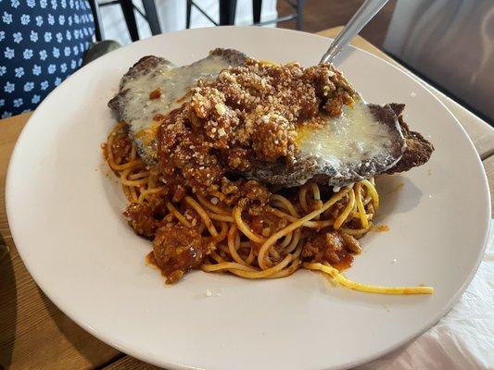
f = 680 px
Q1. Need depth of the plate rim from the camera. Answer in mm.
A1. 356

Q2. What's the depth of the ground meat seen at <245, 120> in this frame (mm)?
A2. 434

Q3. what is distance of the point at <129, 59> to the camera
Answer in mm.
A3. 534

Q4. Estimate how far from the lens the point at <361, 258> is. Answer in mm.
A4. 420

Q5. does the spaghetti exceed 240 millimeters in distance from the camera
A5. Yes

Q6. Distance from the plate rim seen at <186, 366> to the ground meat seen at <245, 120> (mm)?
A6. 160

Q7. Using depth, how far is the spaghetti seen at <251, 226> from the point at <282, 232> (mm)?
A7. 21

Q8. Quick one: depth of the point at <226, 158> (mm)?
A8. 433

